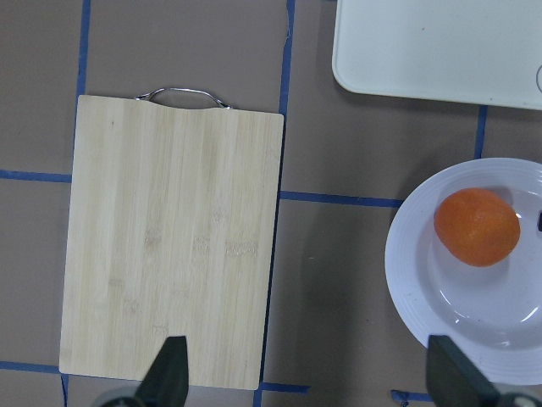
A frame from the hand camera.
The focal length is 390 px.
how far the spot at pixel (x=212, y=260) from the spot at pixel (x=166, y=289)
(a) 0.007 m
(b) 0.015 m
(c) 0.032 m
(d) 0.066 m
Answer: (d) 0.066 m
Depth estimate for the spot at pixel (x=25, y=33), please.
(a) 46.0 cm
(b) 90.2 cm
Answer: (a) 46.0 cm
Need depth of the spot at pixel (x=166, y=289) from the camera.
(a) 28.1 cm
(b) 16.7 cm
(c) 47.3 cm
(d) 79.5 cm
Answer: (c) 47.3 cm
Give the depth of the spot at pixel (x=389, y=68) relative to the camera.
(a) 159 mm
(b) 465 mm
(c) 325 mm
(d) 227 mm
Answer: (b) 465 mm
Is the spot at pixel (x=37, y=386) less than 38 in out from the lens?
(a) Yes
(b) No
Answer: (a) Yes
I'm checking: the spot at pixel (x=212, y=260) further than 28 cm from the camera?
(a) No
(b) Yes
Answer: (b) Yes
